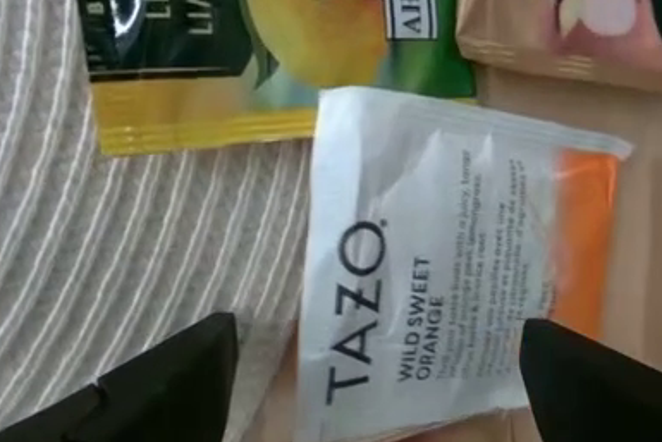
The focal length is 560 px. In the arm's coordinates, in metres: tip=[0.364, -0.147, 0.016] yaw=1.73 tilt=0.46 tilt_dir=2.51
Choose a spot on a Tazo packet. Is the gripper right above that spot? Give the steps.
Tazo packet: at (447, 279)
Where the gripper would land: (390, 346)
Gap right in the picture ≈ 0.010 m
Gap up in the picture ≈ 0.014 m
Picture right, in the arm's axes = (cos(yaw), sin(yaw)) = (cos(1.73), sin(1.73)) = (-0.159, 0.987)
Picture up, in the arm's axes = (-sin(yaw), cos(yaw)) = (-0.987, -0.159)
Move = gap right × picture right + gap up × picture up = 0.010 × (-0.159, 0.987) + 0.014 × (-0.987, -0.159) = (-0.015, 0.008) m
New position = tip + move = (0.364, -0.147) + (-0.015, 0.008) = (0.349, -0.139) m
Distance to move = √((-0.015)² + 0.008²) = 0.017 m
Lined up (within 0.02 m)? 0.017 < 0.02, so yes
